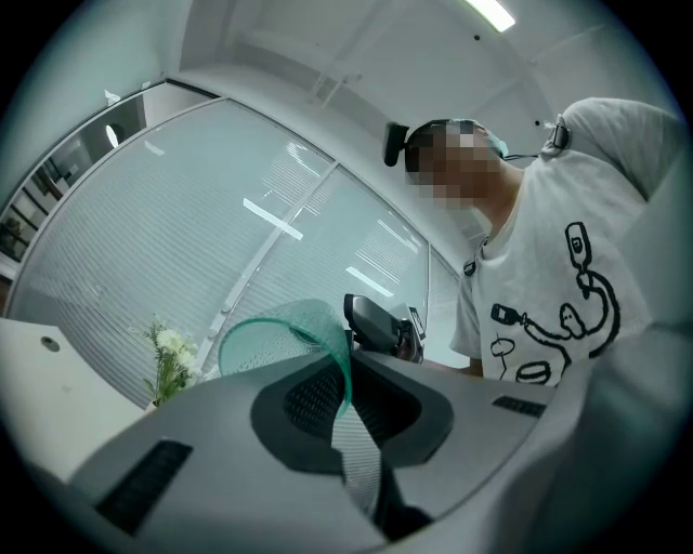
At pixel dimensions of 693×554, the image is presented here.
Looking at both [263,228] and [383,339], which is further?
[263,228]

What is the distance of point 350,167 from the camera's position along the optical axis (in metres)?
1.179

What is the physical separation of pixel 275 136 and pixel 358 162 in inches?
28.90

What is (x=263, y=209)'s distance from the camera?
69.0cm

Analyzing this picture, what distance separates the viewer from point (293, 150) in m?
0.922

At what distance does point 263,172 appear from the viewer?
2.439 ft

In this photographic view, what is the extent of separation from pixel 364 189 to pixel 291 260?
0.879 m

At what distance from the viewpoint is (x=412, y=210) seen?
1.568 metres

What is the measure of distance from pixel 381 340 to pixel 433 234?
1.882 m

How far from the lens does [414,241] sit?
4.557 feet

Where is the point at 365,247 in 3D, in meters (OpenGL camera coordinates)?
(0.105, 0.171, -0.996)

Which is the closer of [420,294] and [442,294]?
[420,294]

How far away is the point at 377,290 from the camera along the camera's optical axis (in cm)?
94.0

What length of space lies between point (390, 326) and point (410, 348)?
60 mm

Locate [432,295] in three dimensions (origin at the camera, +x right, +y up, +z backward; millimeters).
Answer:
(718, -180, -1302)

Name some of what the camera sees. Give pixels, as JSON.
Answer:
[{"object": "cup", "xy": [285, 333]}]

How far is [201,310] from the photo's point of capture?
445mm

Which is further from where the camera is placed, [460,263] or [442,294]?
[460,263]
